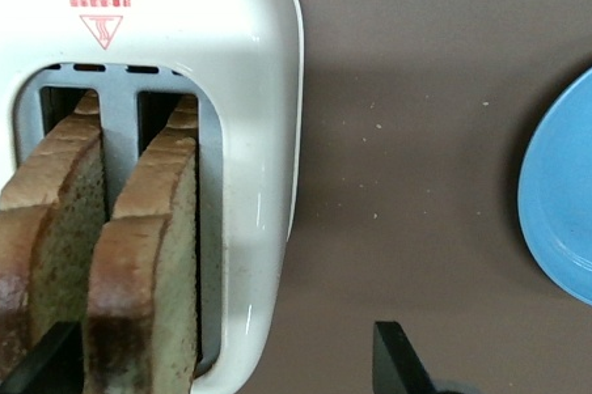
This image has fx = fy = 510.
The toaster: lateral and vertical shift needed to align the TCP (mm)? Positive means right and up. Answer: [-34, +106]
Is the gripper going to be short of the toaster even after moving 80 millimetres in the direction it points? Reply YES or NO. Answer: NO
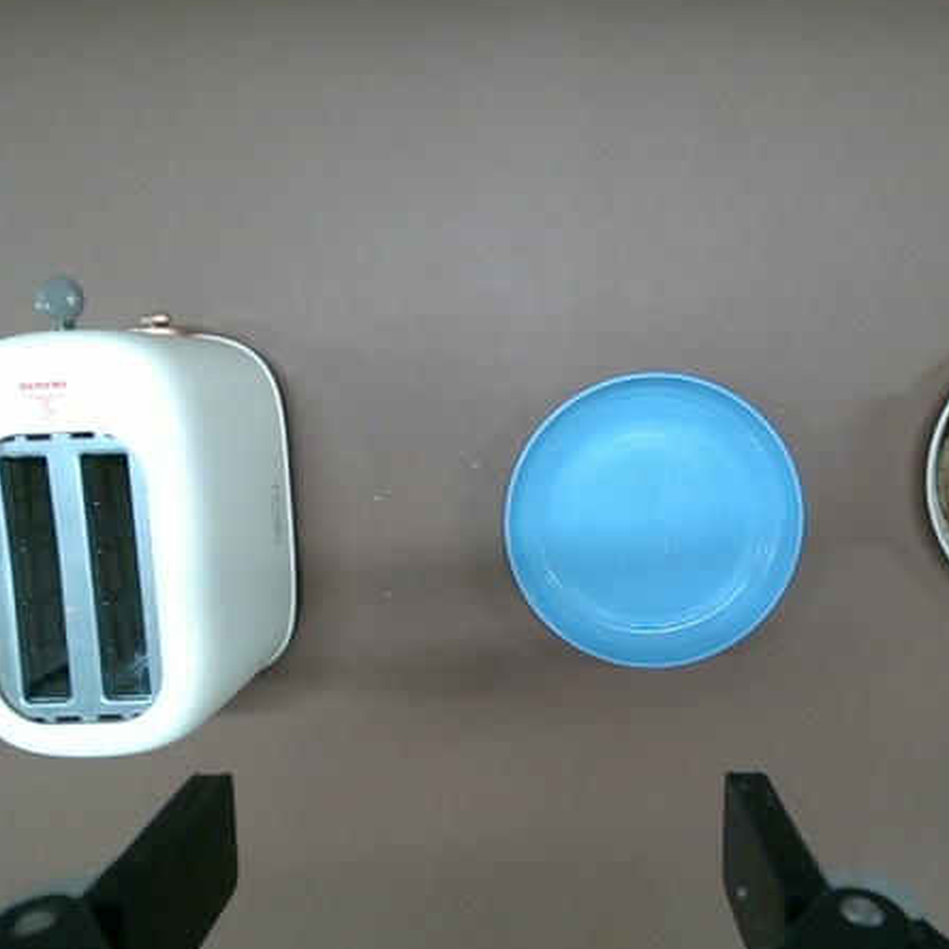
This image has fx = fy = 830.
The blue plate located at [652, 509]: lateral and vertical shift needed to align the TCP (mm)? Use signs: + is right and up. Answer: [+91, +4]
Is the gripper going to be short of the blue plate even after moving 690 millimetres in the direction it points? Reply YES or NO. Answer: NO
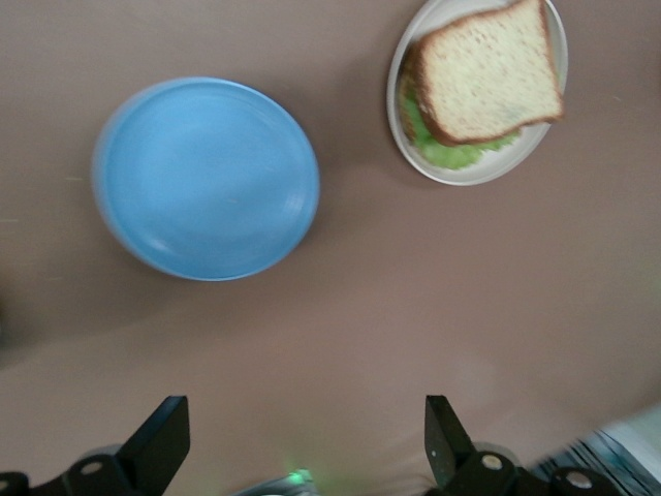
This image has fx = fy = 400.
The blue plate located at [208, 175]: lateral and vertical shift needed to align the TCP (mm)? Count right and up as positive. Answer: [-114, +118]
Is the gripper going to be short of the tan bread slice located at [485, 74] even after moving 90 millimetres in the direction it points? Reply YES or NO. Answer: YES
